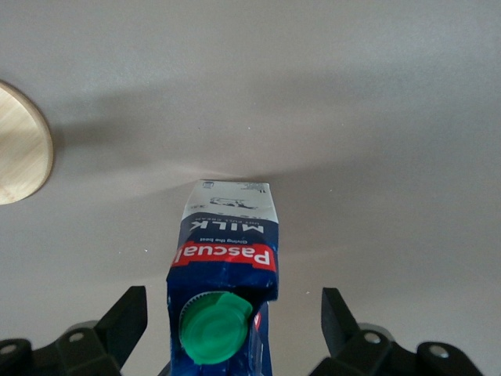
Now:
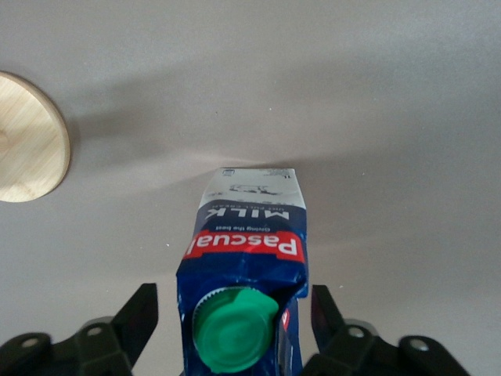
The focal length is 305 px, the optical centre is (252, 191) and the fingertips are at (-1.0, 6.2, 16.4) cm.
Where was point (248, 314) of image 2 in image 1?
[227, 314]
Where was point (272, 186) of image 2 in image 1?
[248, 200]
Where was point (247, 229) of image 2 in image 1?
[227, 241]
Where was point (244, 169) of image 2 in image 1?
[223, 182]
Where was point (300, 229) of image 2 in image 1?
[272, 242]
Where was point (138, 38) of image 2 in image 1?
[127, 55]
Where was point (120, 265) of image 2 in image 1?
[98, 268]
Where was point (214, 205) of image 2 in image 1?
[197, 218]
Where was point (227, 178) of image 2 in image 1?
[207, 191]
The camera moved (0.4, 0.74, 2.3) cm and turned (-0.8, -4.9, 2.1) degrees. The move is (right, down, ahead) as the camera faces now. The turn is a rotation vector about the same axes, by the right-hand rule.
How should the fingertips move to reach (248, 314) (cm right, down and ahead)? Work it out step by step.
Match in image 1: (227, 314)
Lens distortion: small
Corrected for the turn = (227, 314) rotated by (0.8, 4.9, -2.1) degrees = (258, 309)
Disparity in x = 258 − 248 = 10 px
Pixels from centre = 258 − 252 = 6 px
Depth = (focal length × move right − pixels from centre × move ahead) / disparity = (305 × 0.4 − 6 × 2.3) / 10 = (122 − 13.8) / 10 = 108.2 / 10 = 10.8 cm
Right of the camera = (x − centre x) × depth / focal length = (248 − 252) × 10.8 / 305 = -0.1 cm
Down from the camera = (y − centre y) × depth / focal length = (314 − 191) × 10.8 / 305 = 4.4 cm
From the fingertips = (right, down, depth) − fingertips = (-0.1, 4.4, 10.8) − (-1.0, 6.2, 16.4) = (0.9, -1.8, -5.6) cm
Is that point where the fingertips would close? no
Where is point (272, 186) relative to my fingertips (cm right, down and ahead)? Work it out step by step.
Match in image 1: (248, 200)
Lens distortion: small
Corrected for the turn = (248, 200) rotated by (0.8, 4.9, -2.1) degrees = (274, 195)
Disparity in y = 195 − 186 = 9 px, too small to triangulate
Depth by eye ≈ 23.1 cm
Right of the camera = (x − centre x) × depth / focal length = (272 − 252) × 23.1 / 305 = 1.5 cm
Down from the camera = (y − centre y) × depth / focal length = (186 − 191) × 23.1 / 305 = -0.4 cm
From the fingertips = (right, down, depth) − fingertips = (1.5, -0.4, 23.1) − (-1.0, 6.2, 16.4) = (2.5, -6.6, 6.7) cm
Is that point where the fingertips would close? no
